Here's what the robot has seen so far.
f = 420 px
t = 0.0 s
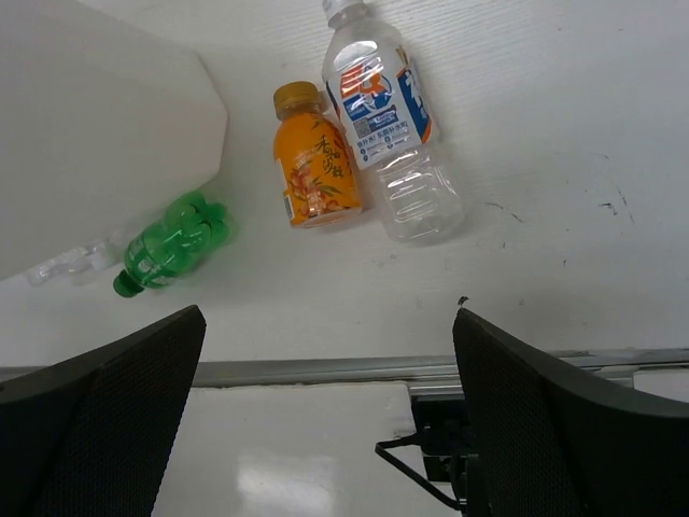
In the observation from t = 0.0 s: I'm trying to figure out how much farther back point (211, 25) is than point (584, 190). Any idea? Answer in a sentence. Relative to point (584, 190), point (211, 25) is further back by 5.3 centimeters.
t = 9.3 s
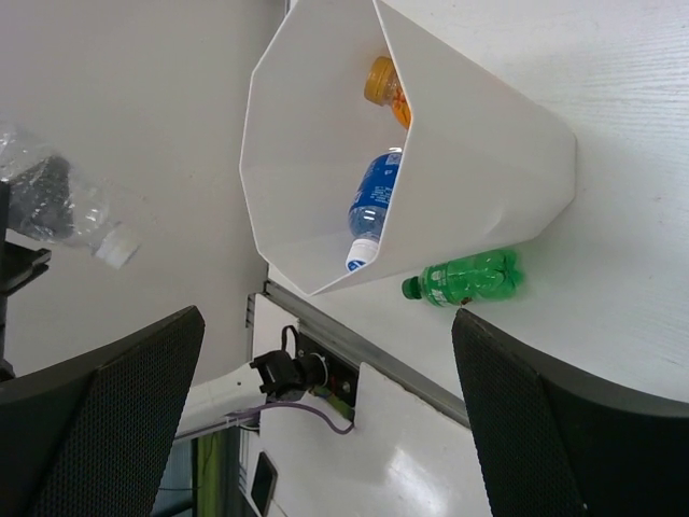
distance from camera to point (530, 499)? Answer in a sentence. The distance between the lens and point (530, 499) is 8.7 centimeters.
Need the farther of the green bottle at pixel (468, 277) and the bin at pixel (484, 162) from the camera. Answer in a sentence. Of the two, the green bottle at pixel (468, 277) and the bin at pixel (484, 162), the farther is the green bottle.
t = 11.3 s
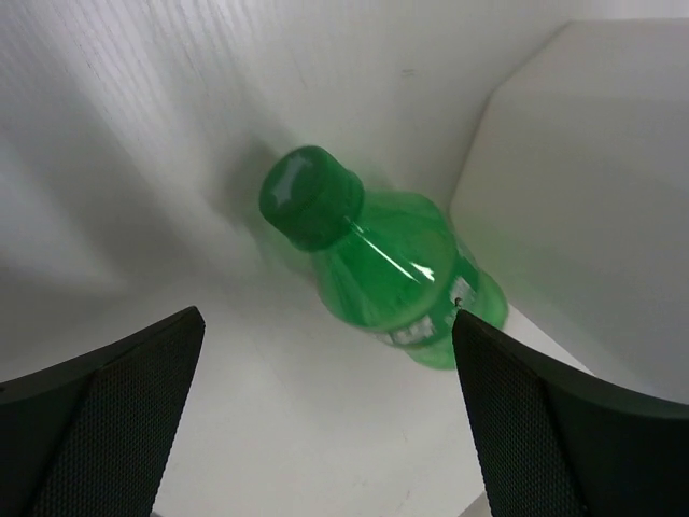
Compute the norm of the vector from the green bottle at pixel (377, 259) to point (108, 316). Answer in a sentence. The distance from the green bottle at pixel (377, 259) to point (108, 316) is 10.0 centimeters.
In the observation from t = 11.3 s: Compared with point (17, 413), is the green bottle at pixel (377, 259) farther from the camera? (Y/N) Y.
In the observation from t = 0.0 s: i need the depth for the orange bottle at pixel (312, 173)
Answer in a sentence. The depth of the orange bottle at pixel (312, 173) is 33.2 centimeters.
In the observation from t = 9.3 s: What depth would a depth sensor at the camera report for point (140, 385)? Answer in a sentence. Along the camera's viewing axis, point (140, 385) is 10.4 centimeters out.
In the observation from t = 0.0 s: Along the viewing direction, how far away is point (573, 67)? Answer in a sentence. Seen from the camera, point (573, 67) lies at a depth of 31.0 centimeters.
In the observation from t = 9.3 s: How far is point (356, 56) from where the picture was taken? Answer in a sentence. By my estimate, point (356, 56) is 36.7 centimeters from the camera.
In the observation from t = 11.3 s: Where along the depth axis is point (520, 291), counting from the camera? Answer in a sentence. Along the camera's viewing axis, point (520, 291) is 21.3 centimeters out.
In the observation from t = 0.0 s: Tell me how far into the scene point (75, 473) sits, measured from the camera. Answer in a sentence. The camera sees point (75, 473) at a depth of 8.0 centimeters.
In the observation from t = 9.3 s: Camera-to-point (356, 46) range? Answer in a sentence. Point (356, 46) appears at a camera distance of 35.4 centimeters.
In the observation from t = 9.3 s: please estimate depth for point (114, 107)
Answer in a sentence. Measured from the camera, point (114, 107) is 76.7 centimeters away.
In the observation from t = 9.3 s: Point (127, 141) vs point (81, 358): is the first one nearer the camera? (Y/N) N.
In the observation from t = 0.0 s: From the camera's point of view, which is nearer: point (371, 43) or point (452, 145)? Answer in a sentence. Weighing point (371, 43) against point (452, 145) for camera distance, the nearer is point (371, 43).
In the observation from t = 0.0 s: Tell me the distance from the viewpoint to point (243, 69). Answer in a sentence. The z-distance from the camera to point (243, 69) is 39.0 centimeters.
